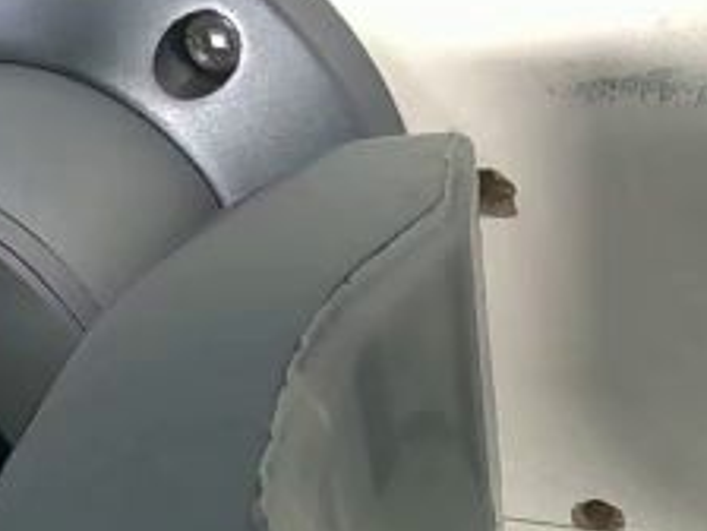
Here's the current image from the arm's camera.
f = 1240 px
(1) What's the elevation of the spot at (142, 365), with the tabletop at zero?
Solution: The spot at (142, 365) is 103mm above the tabletop.
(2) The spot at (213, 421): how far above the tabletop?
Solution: Relative to the tabletop, the height of the spot at (213, 421) is 108mm.
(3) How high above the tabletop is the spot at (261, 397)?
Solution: Measured up from the tabletop, the spot at (261, 397) is at 105mm.
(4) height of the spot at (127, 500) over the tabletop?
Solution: Relative to the tabletop, the height of the spot at (127, 500) is 116mm.
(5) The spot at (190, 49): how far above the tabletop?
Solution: Measured up from the tabletop, the spot at (190, 49) is at 16mm.
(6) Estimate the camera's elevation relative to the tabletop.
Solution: The lens's height over the tabletop is 163mm.
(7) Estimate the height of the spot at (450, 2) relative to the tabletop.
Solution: The spot at (450, 2) is 0mm above the tabletop.
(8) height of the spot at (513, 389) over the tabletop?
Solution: The spot at (513, 389) is 0mm above the tabletop.
